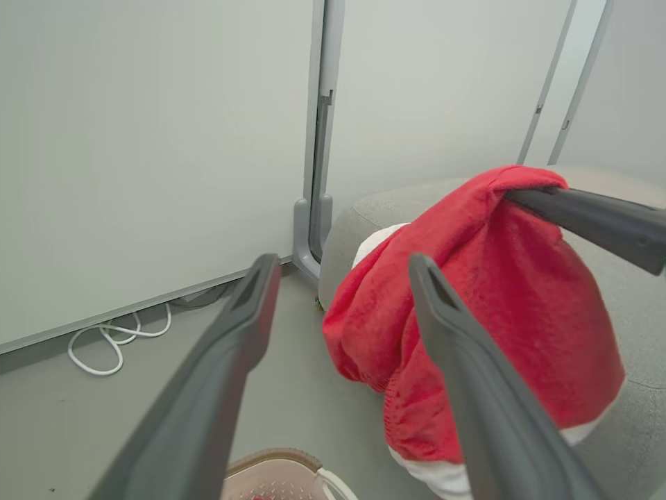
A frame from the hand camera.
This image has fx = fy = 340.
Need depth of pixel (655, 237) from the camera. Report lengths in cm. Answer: It's roughly 12.3 centimetres from the lens.
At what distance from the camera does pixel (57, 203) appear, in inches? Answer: Around 22.4 inches.
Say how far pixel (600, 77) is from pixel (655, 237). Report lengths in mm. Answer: approx 1473 millimetres
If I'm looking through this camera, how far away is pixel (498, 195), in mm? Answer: I'd say 158 millimetres.
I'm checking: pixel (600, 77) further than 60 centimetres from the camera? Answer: Yes.
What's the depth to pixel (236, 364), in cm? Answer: Close to 7.3 centimetres.
